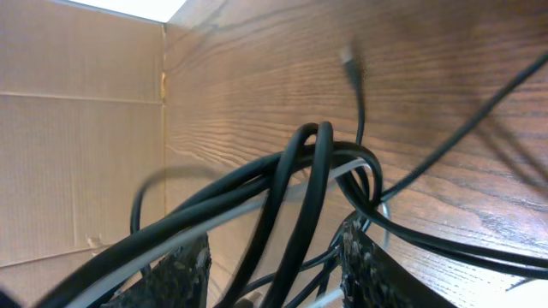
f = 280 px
**Question:** Report the depth value at pixel (280,55). Round it. Use a full sentence.
**Answer:** The distance between the camera and pixel (280,55) comes out to 14 inches.

**Question:** For this image, determine the depth of pixel (234,198). Round it. Use a full sentence.
**Answer:** The distance between the camera and pixel (234,198) comes out to 4 inches.

**Question:** need distance pixel (270,18) to pixel (221,287)
Round it. Use a full sentence.
**Answer:** The direct distance between pixel (270,18) and pixel (221,287) works out to 18 inches.

**Question:** Depth to pixel (440,54), please. Round it. Use a full sentence.
**Answer:** Pixel (440,54) is at a depth of 8 inches.

**Question:** is the camera less than 12 inches away from pixel (221,287)
**Answer:** no

**Question:** Which of pixel (112,44) and pixel (270,18) is at the front, depth-wise? Use a full sentence.
**Answer:** Pixel (112,44) and pixel (270,18) differ in depth, and the closer of them is pixel (270,18).

**Question:** Quick one: depth of pixel (58,92)? Round it. Use a full sentence.
**Answer:** Pixel (58,92) appears at a camera distance of 25 inches.

**Question:** Pixel (280,55) and pixel (440,54): distance? Round it. Use a full sentence.
**Answer:** The real-world distance between pixel (280,55) and pixel (440,54) is approximately 8 inches.

